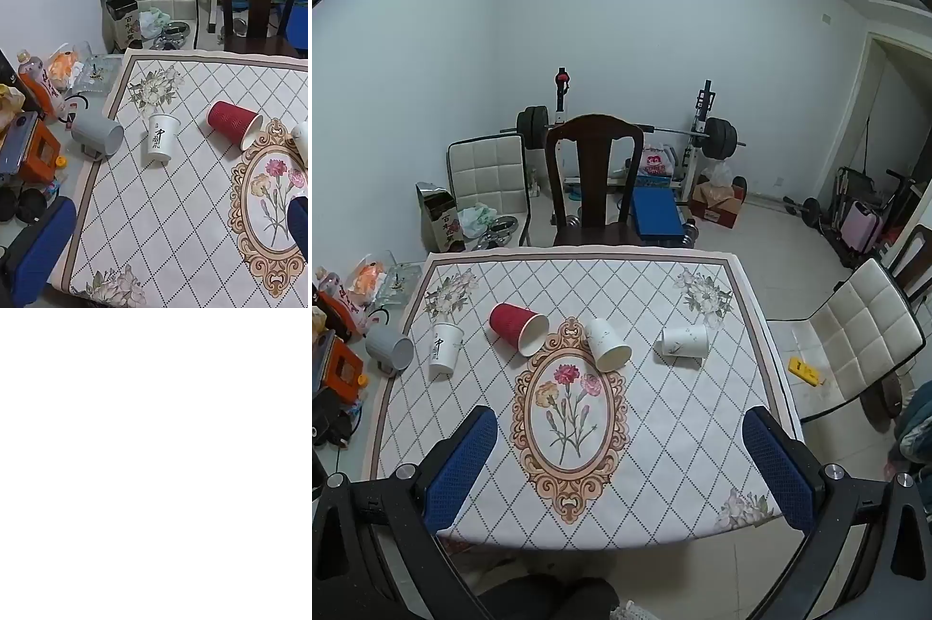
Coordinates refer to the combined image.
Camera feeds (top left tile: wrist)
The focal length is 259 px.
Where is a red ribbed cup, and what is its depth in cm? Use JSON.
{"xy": [233, 129], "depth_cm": 54.4}
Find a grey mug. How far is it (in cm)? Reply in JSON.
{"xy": [98, 134], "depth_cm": 55.0}
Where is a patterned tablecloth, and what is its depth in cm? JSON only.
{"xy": [178, 237], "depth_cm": 48.4}
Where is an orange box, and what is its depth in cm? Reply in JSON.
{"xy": [40, 153], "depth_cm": 52.9}
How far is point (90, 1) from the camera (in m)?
1.01
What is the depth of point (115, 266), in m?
0.45
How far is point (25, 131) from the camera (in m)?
0.50
